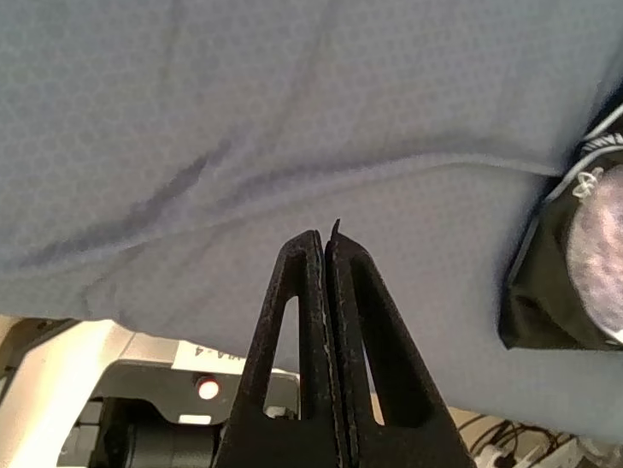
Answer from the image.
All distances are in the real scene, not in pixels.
- Distance between pixel (x=500, y=222) and pixel (x=148, y=302) please
Reply in plain English.
- They're about 22.0 cm apart.
- Distance between pixel (x=55, y=196) and pixel (x=431, y=348) please
Reply in plain English.
- They're about 25.8 cm apart.
- Distance between pixel (x=242, y=127) and pixel (x=73, y=439) please
Reply in plain English.
- They're about 54.2 cm apart.
- How much larger is the depth of pixel (x=500, y=222) than that of pixel (x=148, y=302)? Reply in plain English.
- Something like 5.3 cm.
